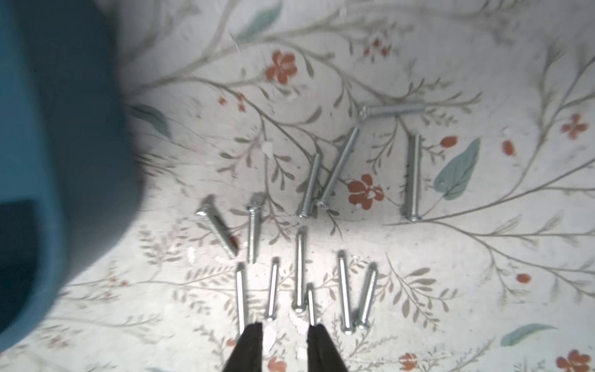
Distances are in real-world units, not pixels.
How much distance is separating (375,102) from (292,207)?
6.9 centimetres

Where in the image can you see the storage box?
[23, 129]

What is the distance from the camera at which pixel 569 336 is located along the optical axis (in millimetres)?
157

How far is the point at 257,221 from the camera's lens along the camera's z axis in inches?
5.64

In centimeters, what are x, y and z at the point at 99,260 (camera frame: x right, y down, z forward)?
(-12.1, 4.2, 14.7)

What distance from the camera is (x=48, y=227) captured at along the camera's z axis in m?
0.08

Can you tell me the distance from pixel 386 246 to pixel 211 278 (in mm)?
106

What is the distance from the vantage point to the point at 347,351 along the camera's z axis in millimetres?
158

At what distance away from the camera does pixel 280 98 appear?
13.5cm

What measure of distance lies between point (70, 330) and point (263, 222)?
0.474ft

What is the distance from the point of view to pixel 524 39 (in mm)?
132

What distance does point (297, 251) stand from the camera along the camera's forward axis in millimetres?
146

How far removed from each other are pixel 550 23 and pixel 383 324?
0.561ft

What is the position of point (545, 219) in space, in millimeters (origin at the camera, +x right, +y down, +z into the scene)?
(138, 18, 146)

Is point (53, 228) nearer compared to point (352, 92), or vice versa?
point (53, 228)

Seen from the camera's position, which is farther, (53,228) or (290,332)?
(290,332)

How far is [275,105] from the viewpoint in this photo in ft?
0.44
